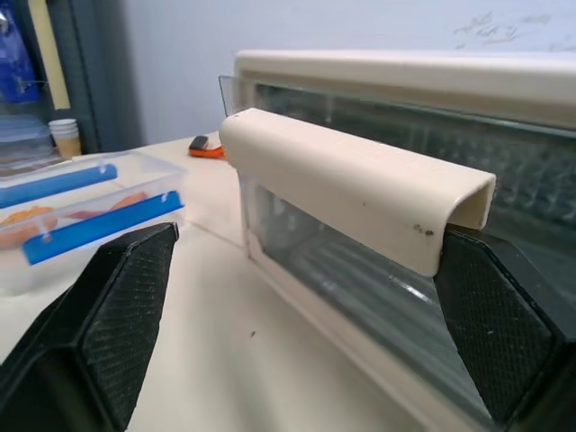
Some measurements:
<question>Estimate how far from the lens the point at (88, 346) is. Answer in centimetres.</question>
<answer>5.6 centimetres</answer>
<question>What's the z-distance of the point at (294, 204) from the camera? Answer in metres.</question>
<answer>0.144 metres</answer>
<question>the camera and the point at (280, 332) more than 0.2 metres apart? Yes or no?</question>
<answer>Yes</answer>
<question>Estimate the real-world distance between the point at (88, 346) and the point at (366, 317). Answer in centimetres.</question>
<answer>18.9 centimetres</answer>
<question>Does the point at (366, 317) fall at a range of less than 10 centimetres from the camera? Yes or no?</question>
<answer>No</answer>
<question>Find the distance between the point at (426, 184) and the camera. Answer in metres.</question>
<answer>0.089 metres</answer>
